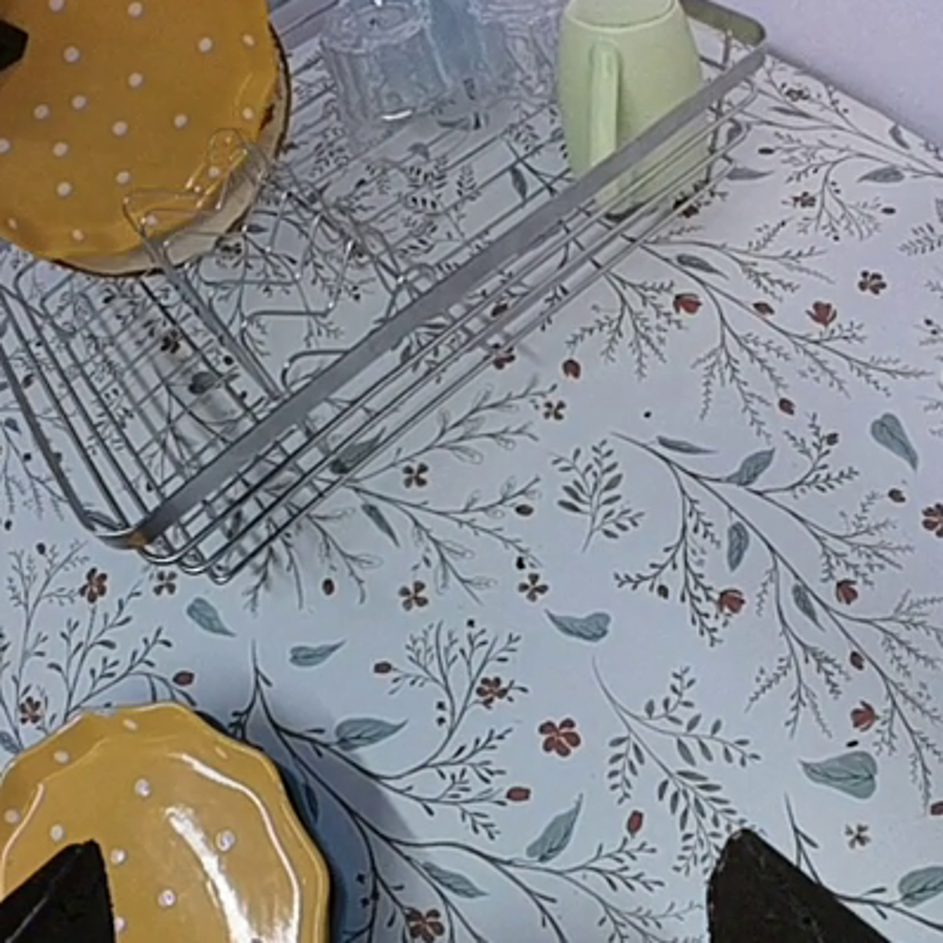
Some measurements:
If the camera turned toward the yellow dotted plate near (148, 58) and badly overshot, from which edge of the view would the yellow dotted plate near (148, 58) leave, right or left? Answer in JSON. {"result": "right"}
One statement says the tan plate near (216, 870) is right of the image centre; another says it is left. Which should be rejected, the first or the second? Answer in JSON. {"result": "the first"}
